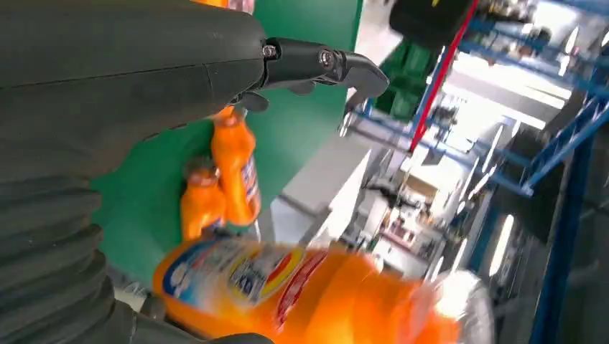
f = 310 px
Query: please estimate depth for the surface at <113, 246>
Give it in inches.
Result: That's 17.6 inches.
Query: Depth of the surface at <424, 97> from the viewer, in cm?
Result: 249.7 centimeters from the camera.
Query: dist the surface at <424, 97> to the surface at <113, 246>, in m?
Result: 2.496 meters
